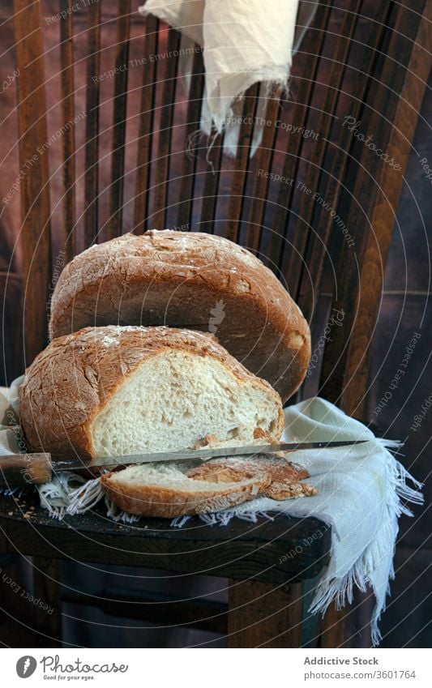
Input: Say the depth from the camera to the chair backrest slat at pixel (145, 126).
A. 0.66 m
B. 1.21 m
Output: B
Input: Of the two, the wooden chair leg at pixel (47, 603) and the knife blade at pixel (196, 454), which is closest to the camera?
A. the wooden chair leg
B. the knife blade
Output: B
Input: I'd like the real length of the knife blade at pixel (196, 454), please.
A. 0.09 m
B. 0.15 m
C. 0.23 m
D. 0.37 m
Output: C
